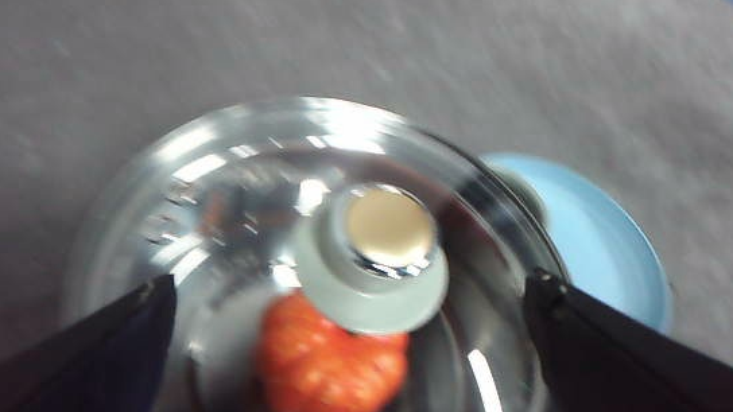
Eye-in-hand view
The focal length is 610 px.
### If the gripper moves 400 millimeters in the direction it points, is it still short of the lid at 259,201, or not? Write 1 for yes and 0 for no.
0

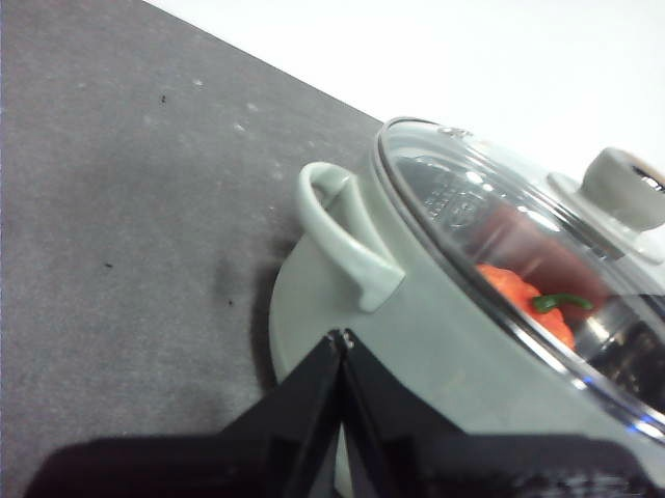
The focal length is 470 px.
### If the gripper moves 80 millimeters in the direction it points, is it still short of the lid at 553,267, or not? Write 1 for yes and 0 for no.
1

